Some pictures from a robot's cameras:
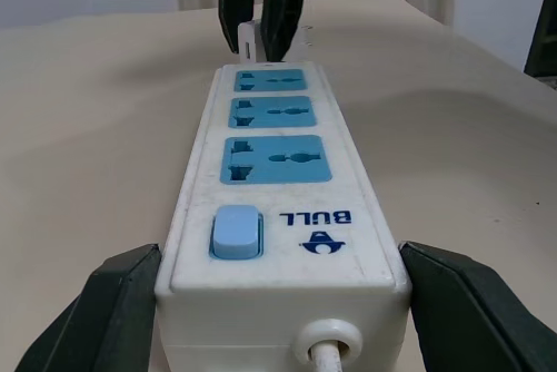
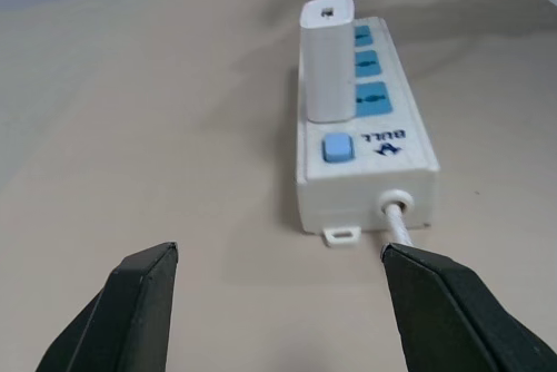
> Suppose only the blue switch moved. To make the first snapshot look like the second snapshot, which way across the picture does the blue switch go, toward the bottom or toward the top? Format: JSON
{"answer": "toward the top"}
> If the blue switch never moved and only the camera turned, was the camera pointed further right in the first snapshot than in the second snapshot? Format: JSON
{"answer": "yes"}
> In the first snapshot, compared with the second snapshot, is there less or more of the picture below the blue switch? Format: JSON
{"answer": "less"}
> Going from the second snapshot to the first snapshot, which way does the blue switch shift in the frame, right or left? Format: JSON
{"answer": "left"}
